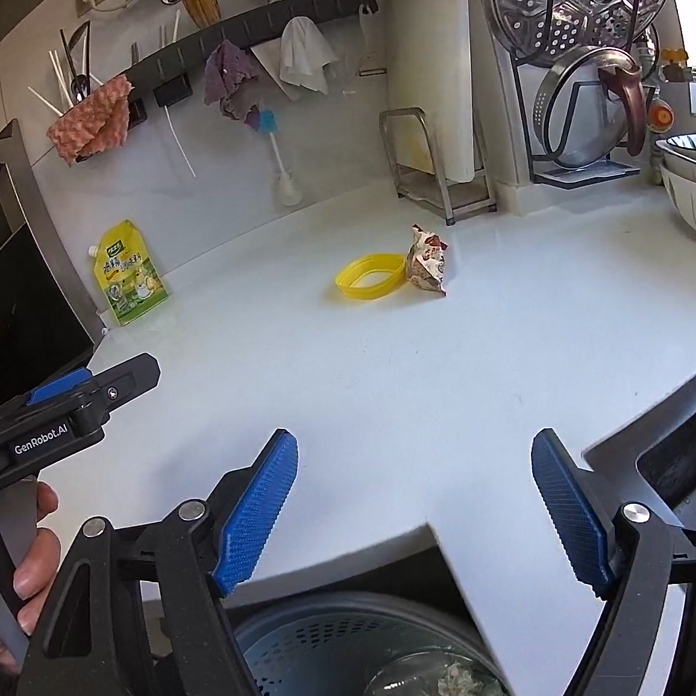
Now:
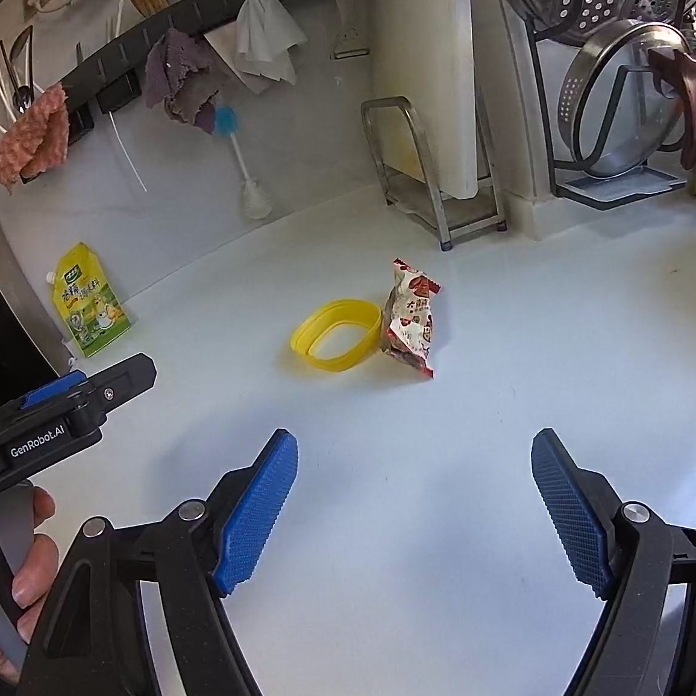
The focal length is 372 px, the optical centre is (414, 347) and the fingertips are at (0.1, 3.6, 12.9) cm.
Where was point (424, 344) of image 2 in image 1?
[439, 274]
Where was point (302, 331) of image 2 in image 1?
[342, 274]
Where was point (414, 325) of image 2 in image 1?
[432, 260]
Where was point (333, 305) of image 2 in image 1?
[364, 259]
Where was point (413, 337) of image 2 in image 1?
[431, 267]
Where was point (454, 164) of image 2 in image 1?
[456, 156]
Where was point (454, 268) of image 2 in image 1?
[456, 239]
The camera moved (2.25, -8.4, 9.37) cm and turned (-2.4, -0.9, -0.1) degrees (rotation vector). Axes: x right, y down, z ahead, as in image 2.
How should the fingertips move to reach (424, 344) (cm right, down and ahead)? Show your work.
In image 1: (439, 274)
Lens distortion: small
Corrected for the turn = (439, 274) rotated by (2.4, 0.9, 0.1) degrees = (445, 258)
Disparity in y = 258 - 344 = -86 px
Pixels from centre = 258 - 347 = -89 px
Depth = (focal length * move down - pixels from centre * move ahead) / disparity = (372 * (-8.4) - (-89) * 9.37) / (-86) = (-3124.8 - (-833.93)) / (-86) = -2290.87 / (-86) = 26.6 cm
Right of the camera = (x - centre x) * depth / focal length = (424 - 414) * 26.6 / 372 = 0.7 cm
Down from the camera = (y - centre y) * depth / focal length = (344 - 347) * 26.6 / 372 = -0.2 cm
From the fingertips = (right, down, depth) - fingertips = (0.7, -0.2, 26.6) - (0.1, 3.6, 12.9) = (0.6, -3.8, 13.7) cm
Would closing now pinch that exact spot? no
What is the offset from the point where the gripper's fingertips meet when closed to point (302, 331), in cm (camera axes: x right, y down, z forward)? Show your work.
In image 1: (342, 274)
Lens distortion: small
Corrected for the turn = (342, 274) rotated by (2.4, 0.9, 0.1) degrees = (348, 258)
Disparity in y = 258 - 331 = -73 px
Pixels from centre = 258 - 347 = -89 px
Depth = (focal length * move down - pixels from centre * move ahead) / disparity = (372 * (-8.4) - (-89) * 9.37) / (-73) = (-3124.8 - (-833.93)) / (-73) = -2290.87 / (-73) = 31.4 cm
Right of the camera: about -9.8 cm
Down from the camera: about -1.5 cm
From the fingertips = (right, down, depth) - fingertips = (-9.8, -1.5, 31.4) - (0.1, 3.6, 12.9) = (-9.9, -5.1, 18.5) cm
Would closing now pinch that exact spot? no
